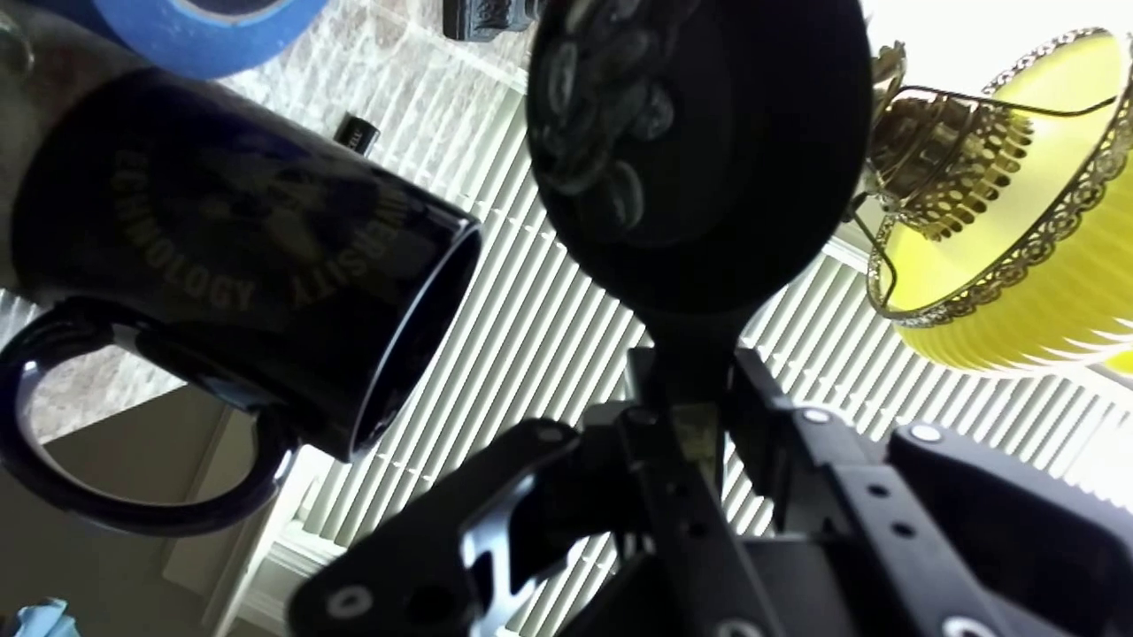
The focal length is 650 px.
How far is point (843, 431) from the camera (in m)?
0.123
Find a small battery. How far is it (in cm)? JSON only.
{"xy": [359, 129], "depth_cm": 30.1}
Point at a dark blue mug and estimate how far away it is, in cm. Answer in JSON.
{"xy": [226, 250], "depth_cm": 15.3}
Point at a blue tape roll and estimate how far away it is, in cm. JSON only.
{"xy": [206, 38], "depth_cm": 15.0}
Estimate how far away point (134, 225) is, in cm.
15.3
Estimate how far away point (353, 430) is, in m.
0.164
